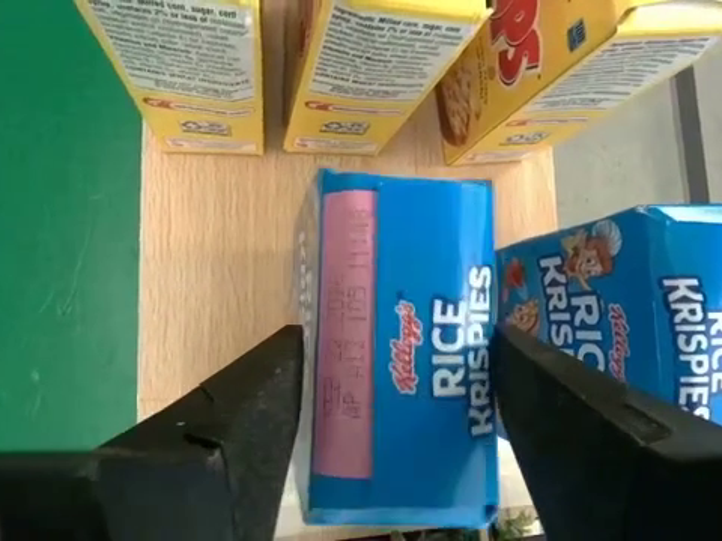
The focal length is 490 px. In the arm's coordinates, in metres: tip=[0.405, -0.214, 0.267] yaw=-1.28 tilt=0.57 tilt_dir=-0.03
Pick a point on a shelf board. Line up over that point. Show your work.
Shelf board: pixel (209, 271)
Where the gripper would land: (411, 351)
Gap right in the image ≈ -0.056 m
Gap up in the image ≈ 0.036 m
Image right, in the arm's axes = (cos(yaw), sin(yaw)) = (cos(-1.28), sin(-1.28)) = (0.287, -0.958)
Image up, in the arm's axes = (-sin(yaw), cos(yaw)) = (0.958, 0.287)
Move = gap right × image right + gap up × image up = -0.056 × (0.287, -0.958) + 0.036 × (0.958, 0.287) = (0.018, 0.064) m
Target = tip + move = (0.405, -0.214) + (0.018, 0.064) = (0.423, -0.150) m
Distance to move = √(0.018² + 0.064²) = 0.066 m
Lined up before moving (within 0.02 m)? 0.066 ≥ 0.02, so no
